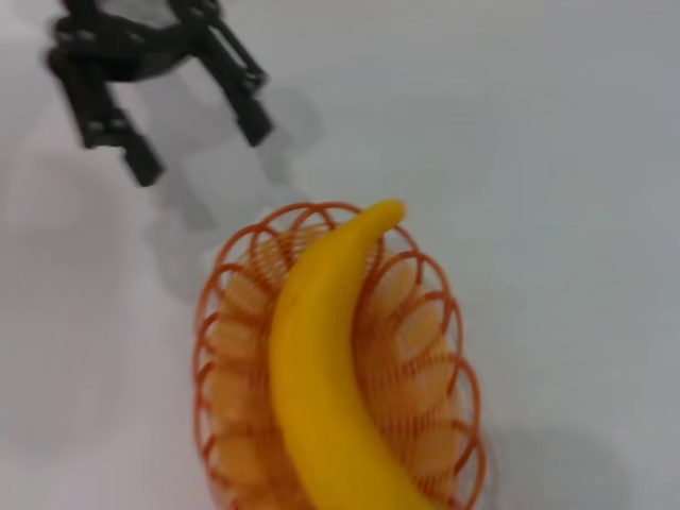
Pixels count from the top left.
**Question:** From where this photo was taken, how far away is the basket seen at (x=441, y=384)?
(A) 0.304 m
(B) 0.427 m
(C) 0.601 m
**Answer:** (A)

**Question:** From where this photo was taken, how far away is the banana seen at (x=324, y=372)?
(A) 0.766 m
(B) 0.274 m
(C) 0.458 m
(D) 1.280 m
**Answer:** (B)

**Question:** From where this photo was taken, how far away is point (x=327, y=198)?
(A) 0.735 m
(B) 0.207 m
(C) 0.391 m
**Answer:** (C)

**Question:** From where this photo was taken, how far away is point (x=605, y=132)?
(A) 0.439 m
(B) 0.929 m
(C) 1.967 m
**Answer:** (A)

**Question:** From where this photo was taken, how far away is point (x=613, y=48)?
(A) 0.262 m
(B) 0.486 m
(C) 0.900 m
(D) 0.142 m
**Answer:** (B)

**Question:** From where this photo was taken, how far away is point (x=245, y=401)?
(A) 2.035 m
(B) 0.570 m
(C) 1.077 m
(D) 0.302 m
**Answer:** (D)

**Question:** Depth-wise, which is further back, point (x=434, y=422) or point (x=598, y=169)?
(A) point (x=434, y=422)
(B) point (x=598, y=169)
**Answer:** (B)

